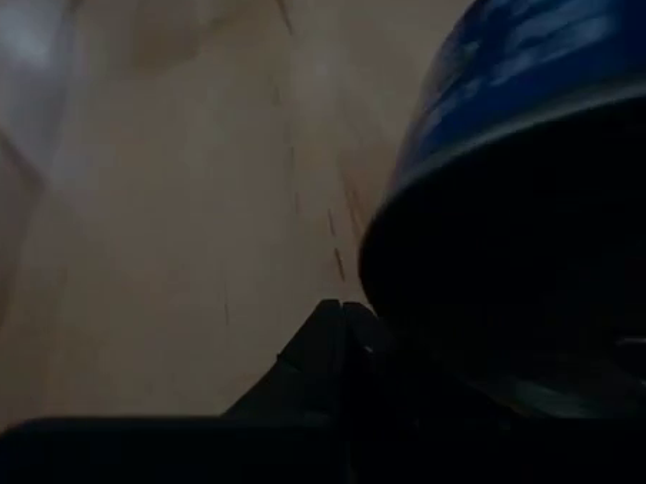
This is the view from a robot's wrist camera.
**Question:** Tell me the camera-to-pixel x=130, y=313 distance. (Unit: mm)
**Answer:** 127 millimeters.

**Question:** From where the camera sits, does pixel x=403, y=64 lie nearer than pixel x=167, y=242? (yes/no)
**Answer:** No.

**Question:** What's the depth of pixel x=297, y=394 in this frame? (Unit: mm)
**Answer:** 63 millimeters.

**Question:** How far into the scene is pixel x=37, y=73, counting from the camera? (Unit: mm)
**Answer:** 245 millimeters.

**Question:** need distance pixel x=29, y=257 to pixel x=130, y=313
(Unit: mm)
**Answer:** 50 millimeters.

